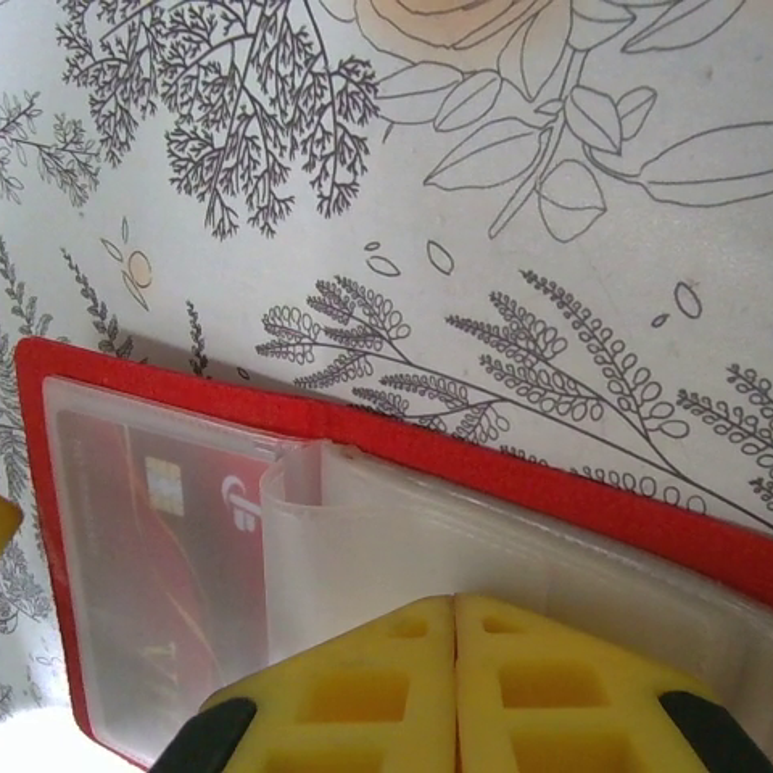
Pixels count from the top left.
Left or right: which way must the jaws travel to line up with the card holder seen at (572, 491)? Answer in JSON. -> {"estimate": "right"}
For the card holder seen at (572, 491), give the up-or-down offset from the gripper's boresight in the wrist image. Use inches. Answer in JSON. Count down as positive. -> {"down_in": -0.9}
